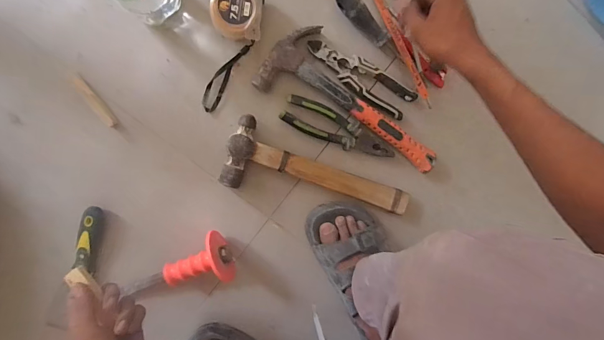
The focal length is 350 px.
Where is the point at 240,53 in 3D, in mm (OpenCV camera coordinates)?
(-94, -177, 527)

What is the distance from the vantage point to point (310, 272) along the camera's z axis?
57.5 centimetres

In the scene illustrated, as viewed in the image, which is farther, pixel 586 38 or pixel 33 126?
pixel 586 38

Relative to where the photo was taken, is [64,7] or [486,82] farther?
[64,7]

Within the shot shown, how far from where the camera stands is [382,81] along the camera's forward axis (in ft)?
1.82

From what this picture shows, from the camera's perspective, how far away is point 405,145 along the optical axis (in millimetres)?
560

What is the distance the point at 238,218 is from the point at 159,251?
0.13 m

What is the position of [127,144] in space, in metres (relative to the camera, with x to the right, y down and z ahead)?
(-0.257, -0.038, 0.514)

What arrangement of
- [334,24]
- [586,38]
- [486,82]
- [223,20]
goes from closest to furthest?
[486,82] < [223,20] < [334,24] < [586,38]

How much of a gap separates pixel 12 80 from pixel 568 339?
25.81 inches

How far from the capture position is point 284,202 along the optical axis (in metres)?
0.57

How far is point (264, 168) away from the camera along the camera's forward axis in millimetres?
554

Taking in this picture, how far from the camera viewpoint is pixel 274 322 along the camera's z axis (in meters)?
0.56

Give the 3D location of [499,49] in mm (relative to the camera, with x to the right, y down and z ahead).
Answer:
(341, -208, 601)

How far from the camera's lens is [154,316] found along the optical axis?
0.54 meters

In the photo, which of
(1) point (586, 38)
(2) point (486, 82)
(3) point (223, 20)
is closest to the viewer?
(2) point (486, 82)

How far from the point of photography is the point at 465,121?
1.900 ft

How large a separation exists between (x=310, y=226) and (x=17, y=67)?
482mm

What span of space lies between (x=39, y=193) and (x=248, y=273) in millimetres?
332

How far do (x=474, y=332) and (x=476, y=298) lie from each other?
0.01 metres

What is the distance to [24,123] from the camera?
19.69 inches

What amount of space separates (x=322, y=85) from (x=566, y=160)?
32.0cm

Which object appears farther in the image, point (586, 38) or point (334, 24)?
point (586, 38)
